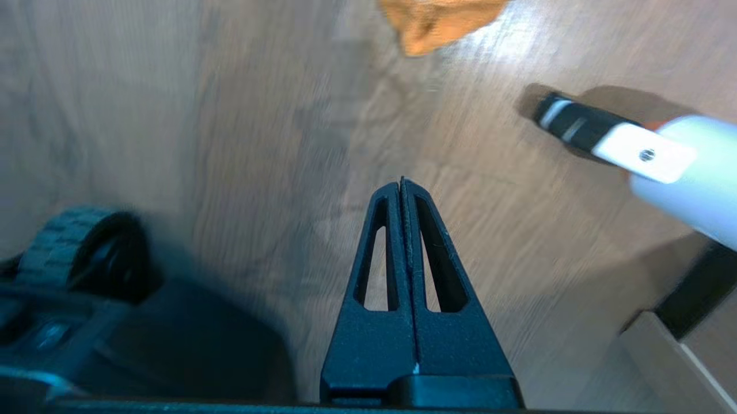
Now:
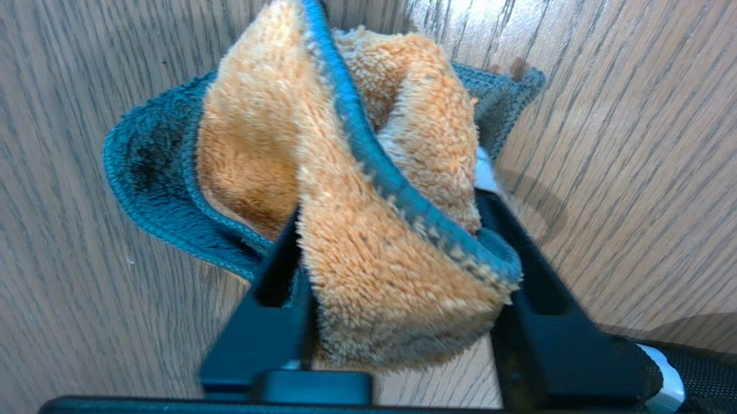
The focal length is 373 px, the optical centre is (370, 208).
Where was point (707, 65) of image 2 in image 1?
out of view
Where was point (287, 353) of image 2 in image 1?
on the gripper
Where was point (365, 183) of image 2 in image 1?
out of view
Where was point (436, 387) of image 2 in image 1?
[469, 133]
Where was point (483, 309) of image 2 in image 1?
out of view
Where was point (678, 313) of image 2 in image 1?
[594, 85]
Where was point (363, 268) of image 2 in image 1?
out of view
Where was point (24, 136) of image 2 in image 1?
out of view
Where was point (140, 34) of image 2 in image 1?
out of view
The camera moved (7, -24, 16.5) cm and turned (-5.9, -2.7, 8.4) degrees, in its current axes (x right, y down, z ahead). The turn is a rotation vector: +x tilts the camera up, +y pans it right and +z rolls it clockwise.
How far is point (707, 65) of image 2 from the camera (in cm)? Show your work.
Match in image 1: out of view, so can't triangulate
Depth ~ 11.2 cm
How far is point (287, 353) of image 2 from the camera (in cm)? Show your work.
Match in image 1: it moves with the camera, so can't triangulate
Depth ~ 6.5 cm
